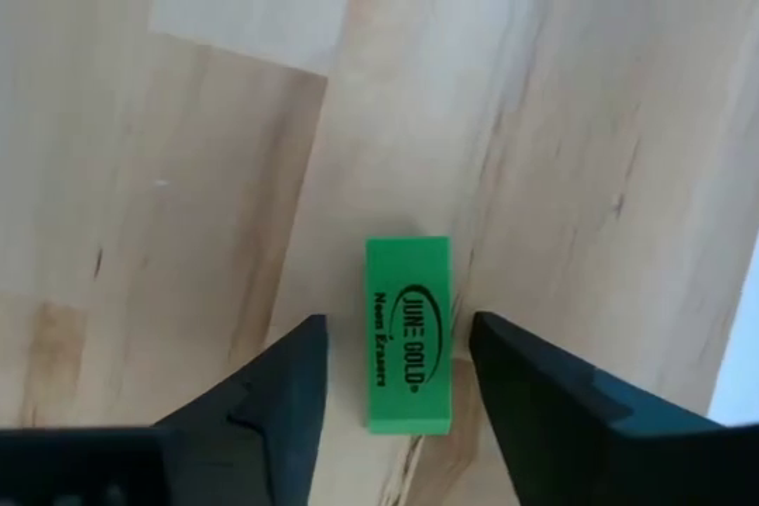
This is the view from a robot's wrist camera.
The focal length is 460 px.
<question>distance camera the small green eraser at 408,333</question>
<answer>9 cm</answer>
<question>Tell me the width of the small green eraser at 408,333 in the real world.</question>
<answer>2 cm</answer>
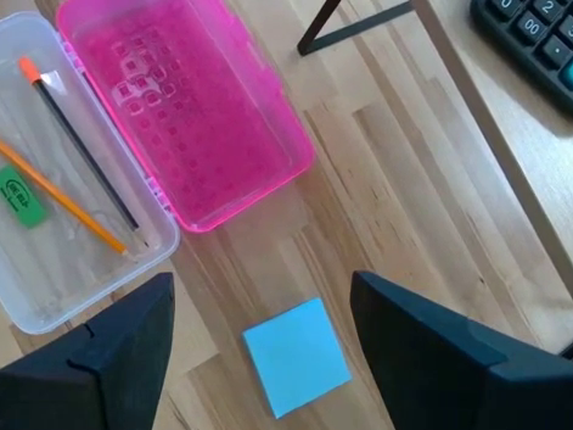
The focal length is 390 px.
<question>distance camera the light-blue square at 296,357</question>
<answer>34 cm</answer>
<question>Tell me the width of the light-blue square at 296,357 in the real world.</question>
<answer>8 cm</answer>
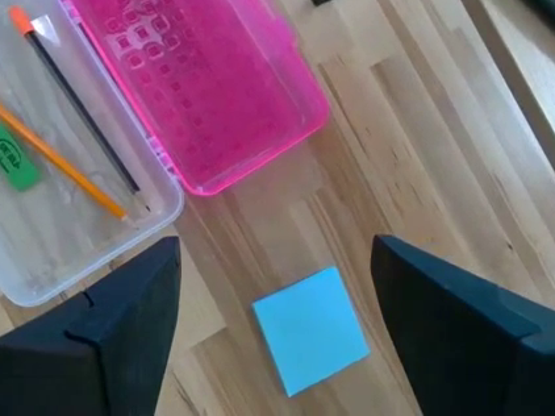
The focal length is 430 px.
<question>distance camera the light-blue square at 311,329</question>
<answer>34 cm</answer>
